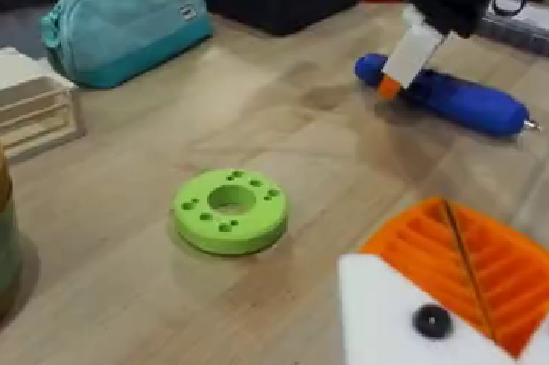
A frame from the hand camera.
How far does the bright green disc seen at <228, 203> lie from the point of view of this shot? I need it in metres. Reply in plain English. Somewhere near 0.438 m.
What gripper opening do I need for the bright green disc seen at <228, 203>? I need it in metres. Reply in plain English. About 0.085 m.
